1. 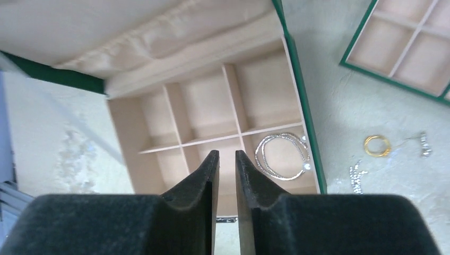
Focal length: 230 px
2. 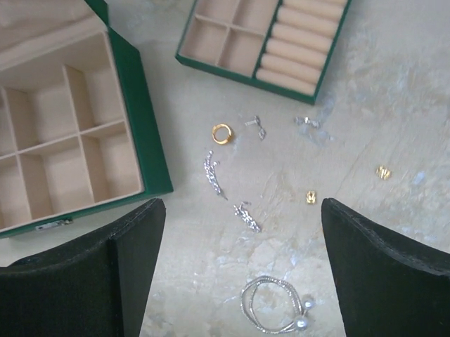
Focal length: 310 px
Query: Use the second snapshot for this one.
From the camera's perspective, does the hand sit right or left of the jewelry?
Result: left
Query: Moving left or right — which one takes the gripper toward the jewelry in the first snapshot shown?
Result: right
